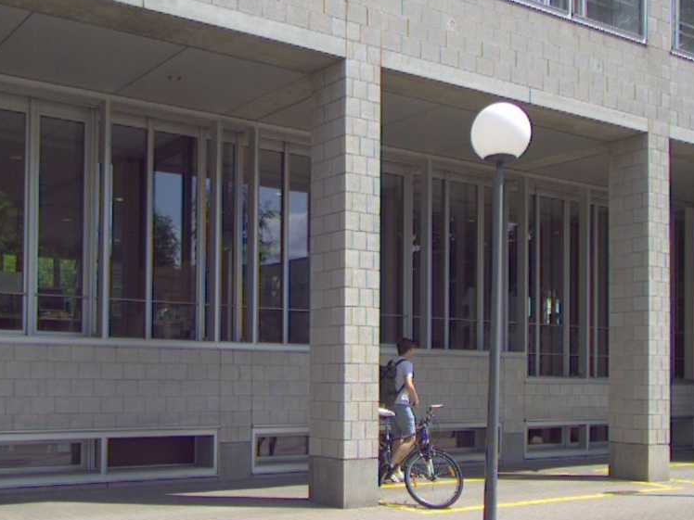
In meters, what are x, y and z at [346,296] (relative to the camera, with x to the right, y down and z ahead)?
(-0.02, 0.39, 10.01)

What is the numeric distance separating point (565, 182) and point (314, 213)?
8122 millimetres

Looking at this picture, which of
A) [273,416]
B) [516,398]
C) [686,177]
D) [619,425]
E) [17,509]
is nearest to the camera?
[17,509]

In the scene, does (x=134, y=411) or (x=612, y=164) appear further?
(x=612, y=164)

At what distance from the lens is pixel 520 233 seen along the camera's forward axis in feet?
52.0

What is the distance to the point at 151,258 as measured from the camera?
1390 centimetres

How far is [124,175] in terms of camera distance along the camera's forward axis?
14592 mm

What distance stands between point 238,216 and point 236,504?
459cm

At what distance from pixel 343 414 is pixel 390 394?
7.87 ft

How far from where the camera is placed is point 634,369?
13.4m

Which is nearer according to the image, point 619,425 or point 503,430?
point 619,425

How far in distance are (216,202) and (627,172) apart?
5.89 meters

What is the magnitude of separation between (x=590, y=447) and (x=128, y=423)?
9.01m

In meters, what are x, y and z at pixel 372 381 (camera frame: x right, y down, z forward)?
(0.32, 1.54, 12.06)

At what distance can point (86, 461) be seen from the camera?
11.1 metres

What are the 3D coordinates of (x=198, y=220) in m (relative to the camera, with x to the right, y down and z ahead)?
(-2.05, -0.53, 12.45)

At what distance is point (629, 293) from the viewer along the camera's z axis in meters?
13.5

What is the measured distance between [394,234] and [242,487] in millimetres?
5487

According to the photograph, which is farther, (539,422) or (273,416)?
(539,422)

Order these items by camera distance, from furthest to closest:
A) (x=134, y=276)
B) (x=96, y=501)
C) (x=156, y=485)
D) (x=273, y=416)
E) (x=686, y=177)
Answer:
(x=686, y=177) > (x=134, y=276) > (x=273, y=416) > (x=156, y=485) > (x=96, y=501)

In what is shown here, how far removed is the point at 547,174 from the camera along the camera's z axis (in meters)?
16.5

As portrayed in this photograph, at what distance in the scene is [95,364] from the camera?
35.5 ft

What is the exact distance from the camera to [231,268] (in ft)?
41.7
